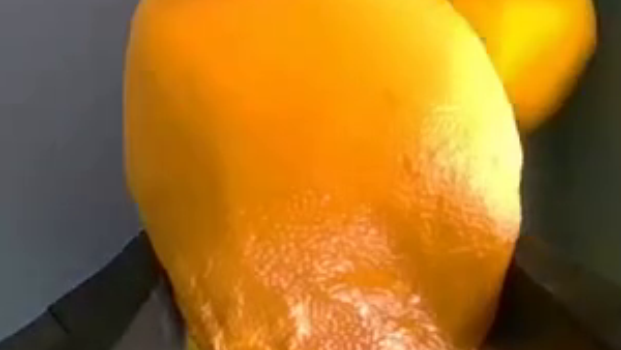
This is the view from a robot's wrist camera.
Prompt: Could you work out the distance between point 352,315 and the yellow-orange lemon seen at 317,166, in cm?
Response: 1.9 centimeters

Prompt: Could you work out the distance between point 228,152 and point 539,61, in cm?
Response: 15.2 centimeters

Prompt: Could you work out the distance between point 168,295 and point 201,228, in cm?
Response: 1.1 centimeters

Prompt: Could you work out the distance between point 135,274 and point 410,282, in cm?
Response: 3.4 centimeters

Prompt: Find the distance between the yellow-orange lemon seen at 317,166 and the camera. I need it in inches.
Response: 3.0 inches

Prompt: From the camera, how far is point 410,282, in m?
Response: 0.082 meters

